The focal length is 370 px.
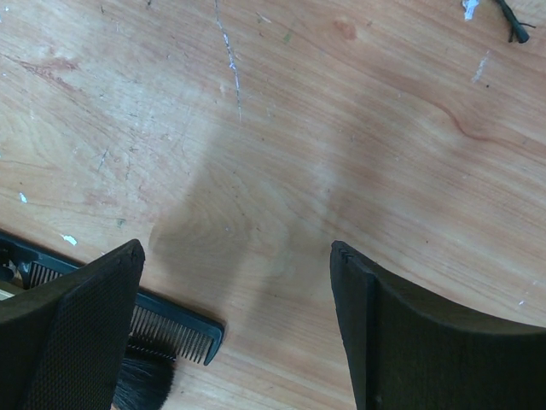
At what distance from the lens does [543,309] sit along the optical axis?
0.529 ft

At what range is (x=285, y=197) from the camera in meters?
0.15

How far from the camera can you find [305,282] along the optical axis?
0.523 ft

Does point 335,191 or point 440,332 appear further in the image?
point 335,191

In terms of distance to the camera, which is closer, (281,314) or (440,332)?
(440,332)

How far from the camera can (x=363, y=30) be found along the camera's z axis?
0.435 feet

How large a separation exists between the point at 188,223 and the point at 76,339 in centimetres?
7.1

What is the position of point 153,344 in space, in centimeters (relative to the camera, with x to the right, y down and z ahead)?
(-5.6, 6.5, 16.8)

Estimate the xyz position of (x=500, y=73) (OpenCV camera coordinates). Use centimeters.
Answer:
(8.2, -4.8, 13.6)

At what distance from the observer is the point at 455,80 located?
13.7cm

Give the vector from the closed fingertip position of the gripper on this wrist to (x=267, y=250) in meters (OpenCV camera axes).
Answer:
(0.012, 0.001, 0.007)

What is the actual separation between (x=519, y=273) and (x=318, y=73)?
11.7 centimetres

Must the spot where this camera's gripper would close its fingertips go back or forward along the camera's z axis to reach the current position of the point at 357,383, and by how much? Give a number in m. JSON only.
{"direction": "back", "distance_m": 0.036}

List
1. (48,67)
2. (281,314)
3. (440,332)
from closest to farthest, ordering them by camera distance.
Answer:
1. (440,332)
2. (48,67)
3. (281,314)

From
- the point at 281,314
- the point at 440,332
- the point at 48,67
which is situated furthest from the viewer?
the point at 281,314

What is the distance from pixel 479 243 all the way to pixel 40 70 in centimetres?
18.8

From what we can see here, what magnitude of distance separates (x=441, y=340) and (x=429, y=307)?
2.0cm

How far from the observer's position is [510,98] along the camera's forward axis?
0.14 meters

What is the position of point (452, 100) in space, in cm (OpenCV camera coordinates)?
(6.6, -3.9, 13.9)

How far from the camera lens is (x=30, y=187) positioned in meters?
0.15

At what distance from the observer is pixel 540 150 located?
0.471 feet

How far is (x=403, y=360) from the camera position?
3.12 inches

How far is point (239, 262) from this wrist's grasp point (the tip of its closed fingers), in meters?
0.01

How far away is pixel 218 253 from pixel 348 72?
0.09 m

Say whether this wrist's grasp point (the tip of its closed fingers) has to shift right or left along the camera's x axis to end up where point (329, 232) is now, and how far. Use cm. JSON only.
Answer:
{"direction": "right", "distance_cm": 3.8}

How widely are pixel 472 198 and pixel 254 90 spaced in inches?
3.74

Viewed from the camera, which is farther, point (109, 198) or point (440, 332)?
point (109, 198)
